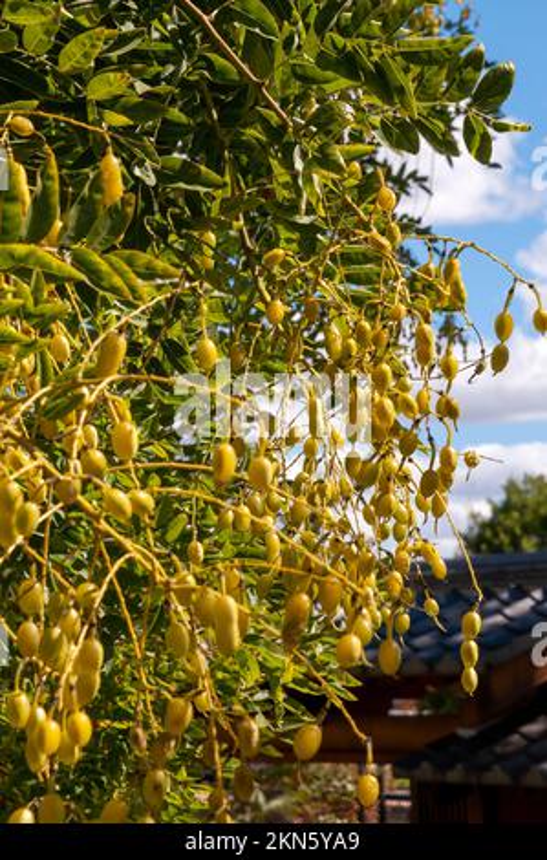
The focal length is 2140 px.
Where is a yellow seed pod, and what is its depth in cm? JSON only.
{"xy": [227, 624], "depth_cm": 79.1}
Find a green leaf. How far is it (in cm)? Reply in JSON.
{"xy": [432, 48], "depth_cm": 108.2}
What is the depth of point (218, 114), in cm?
111.6
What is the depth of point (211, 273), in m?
1.101
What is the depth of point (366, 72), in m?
1.057
